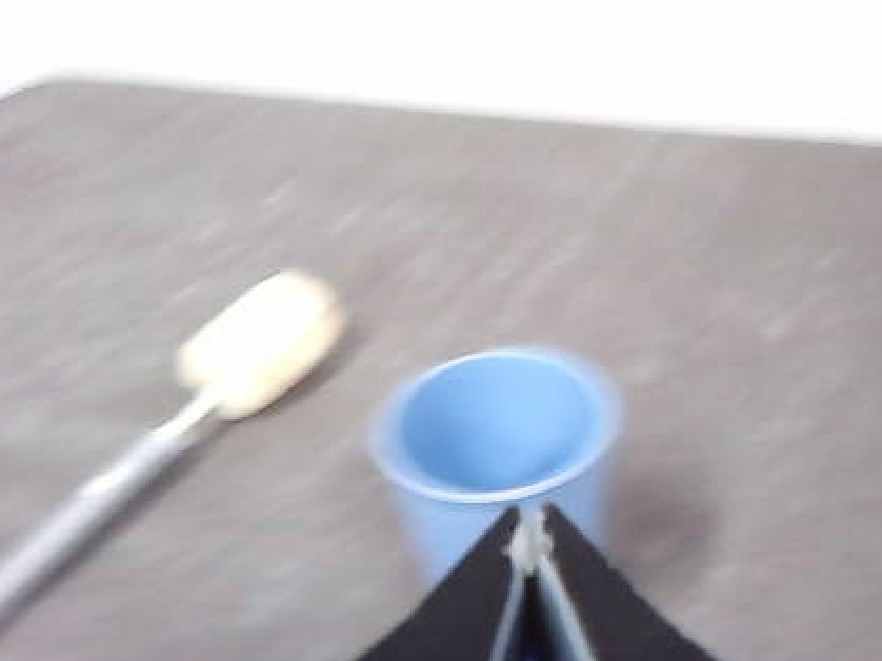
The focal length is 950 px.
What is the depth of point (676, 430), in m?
0.48
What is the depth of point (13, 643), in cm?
40.2
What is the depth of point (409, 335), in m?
0.57
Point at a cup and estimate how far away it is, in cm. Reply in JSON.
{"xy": [499, 428], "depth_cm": 37.7}
